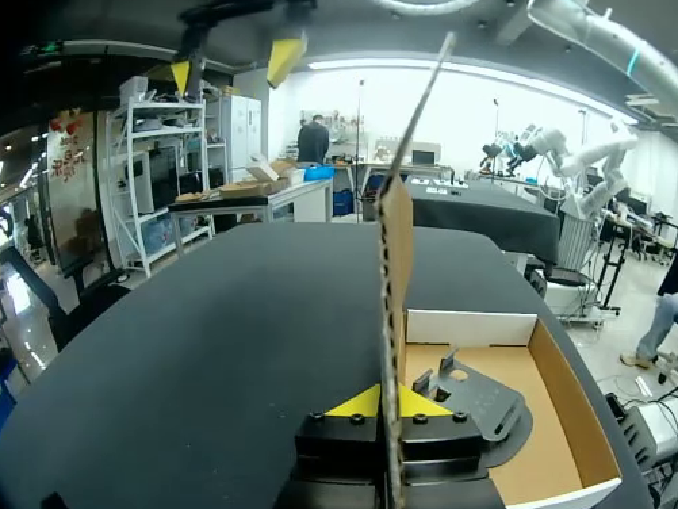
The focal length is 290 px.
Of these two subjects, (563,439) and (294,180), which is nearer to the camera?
(563,439)

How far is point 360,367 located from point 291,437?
0.323 ft

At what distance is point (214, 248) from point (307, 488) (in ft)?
2.09

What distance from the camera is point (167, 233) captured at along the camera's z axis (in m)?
2.65

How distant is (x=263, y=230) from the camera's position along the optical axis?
0.73 m

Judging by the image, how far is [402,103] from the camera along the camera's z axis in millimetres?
4062

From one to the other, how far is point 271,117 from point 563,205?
13.593ft

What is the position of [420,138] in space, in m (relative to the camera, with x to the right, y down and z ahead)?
(1.225, -1.890, 4.183)

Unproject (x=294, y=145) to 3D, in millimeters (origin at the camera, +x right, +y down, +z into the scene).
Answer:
(-821, -1893, 4680)

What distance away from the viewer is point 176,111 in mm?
2538

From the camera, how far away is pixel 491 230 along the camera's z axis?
106.6cm

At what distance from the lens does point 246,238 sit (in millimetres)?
665

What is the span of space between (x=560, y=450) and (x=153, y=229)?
3.16m

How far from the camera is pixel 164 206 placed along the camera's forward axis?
8.320 feet

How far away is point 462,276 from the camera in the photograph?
0.43 meters

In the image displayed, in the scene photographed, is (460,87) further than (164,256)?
Yes

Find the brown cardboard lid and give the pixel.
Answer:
(395, 264)

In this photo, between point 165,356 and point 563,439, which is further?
point 165,356
